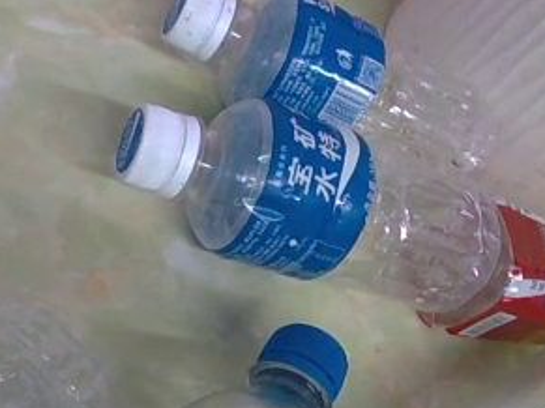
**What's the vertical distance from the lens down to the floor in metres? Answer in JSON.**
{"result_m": 0.226}

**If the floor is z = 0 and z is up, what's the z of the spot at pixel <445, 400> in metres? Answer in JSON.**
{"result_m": 0.000}

